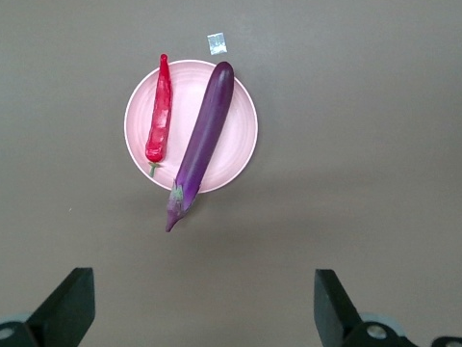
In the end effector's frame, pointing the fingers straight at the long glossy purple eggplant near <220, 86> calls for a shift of 0.2cm to the left and 10.0cm up.
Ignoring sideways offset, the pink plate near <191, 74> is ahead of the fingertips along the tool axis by 40.6cm.
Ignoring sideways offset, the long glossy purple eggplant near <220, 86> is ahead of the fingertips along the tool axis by 37.3cm.
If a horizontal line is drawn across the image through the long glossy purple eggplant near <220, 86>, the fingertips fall below it.
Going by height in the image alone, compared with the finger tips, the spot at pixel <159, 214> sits higher.
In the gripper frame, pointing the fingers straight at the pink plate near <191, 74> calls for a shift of 4.7cm to the left and 11.9cm up.
